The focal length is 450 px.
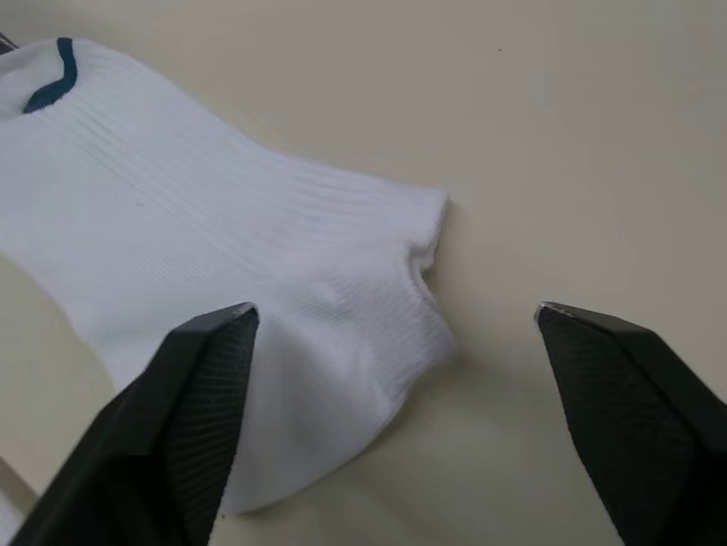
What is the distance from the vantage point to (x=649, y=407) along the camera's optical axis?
0.213 ft

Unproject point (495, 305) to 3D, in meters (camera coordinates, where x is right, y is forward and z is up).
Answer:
(0.032, 0.107, -0.008)

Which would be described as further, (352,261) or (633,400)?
(352,261)

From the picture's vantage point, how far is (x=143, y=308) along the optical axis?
11.9 cm

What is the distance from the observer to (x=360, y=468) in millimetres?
96

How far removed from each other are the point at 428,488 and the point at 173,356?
0.060 m

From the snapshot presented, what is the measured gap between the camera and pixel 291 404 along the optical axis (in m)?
0.101

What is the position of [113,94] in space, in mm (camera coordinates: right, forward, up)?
(-94, 165, 66)

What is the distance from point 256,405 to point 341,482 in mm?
26

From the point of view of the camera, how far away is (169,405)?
0.061m

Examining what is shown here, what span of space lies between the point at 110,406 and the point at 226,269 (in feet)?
0.204

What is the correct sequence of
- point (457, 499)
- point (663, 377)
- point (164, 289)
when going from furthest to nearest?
point (164, 289), point (457, 499), point (663, 377)

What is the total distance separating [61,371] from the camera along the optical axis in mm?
115

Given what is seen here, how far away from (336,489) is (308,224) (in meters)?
0.066

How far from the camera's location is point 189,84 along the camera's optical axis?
0.167 meters

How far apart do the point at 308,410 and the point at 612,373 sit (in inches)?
2.43

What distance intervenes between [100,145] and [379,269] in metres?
0.114

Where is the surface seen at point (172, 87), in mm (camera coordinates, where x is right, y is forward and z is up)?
(-71, 165, 69)

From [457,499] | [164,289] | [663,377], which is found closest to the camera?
[663,377]

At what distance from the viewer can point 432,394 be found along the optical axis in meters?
0.100

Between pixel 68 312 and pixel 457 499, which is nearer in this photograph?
pixel 457 499

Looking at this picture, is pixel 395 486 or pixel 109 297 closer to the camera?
pixel 395 486

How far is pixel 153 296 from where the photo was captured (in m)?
0.120
